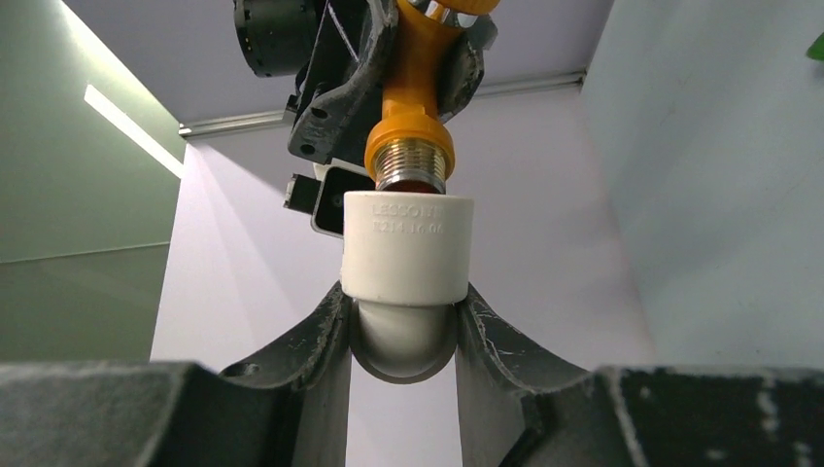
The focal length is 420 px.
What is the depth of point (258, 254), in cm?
89.4
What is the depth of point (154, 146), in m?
2.281
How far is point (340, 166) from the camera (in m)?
0.262
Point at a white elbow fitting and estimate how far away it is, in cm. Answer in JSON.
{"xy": [407, 229], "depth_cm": 10.8}
